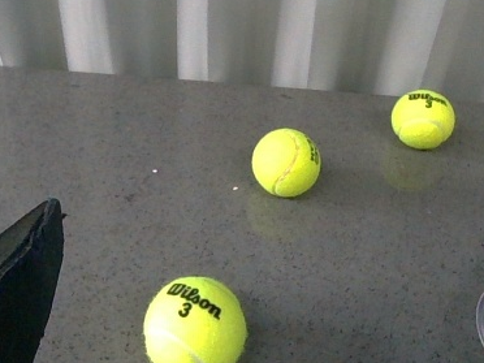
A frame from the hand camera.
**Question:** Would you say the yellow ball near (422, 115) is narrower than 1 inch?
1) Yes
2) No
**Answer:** 2

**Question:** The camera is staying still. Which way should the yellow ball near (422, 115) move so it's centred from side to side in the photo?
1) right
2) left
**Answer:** 2

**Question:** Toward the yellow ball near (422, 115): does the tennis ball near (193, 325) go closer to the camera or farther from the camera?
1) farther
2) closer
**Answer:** 1

